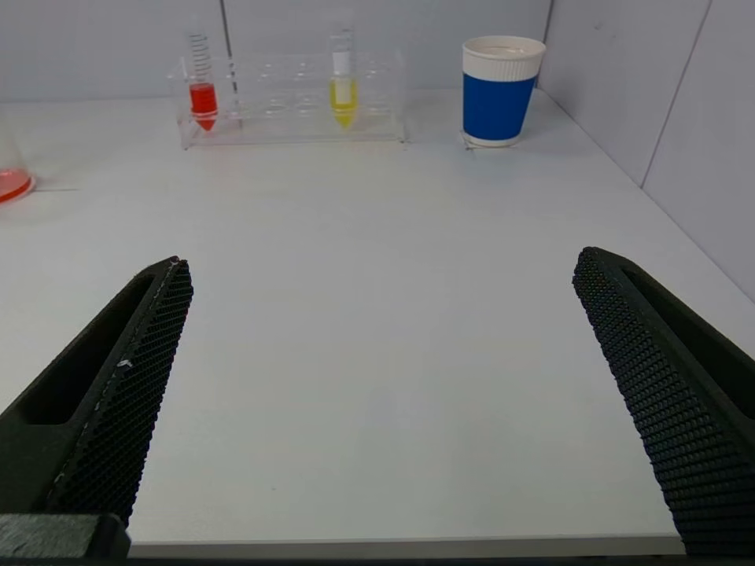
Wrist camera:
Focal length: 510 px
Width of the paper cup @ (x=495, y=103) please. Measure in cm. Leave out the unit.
6.3
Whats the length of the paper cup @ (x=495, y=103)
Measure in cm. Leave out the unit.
10.9
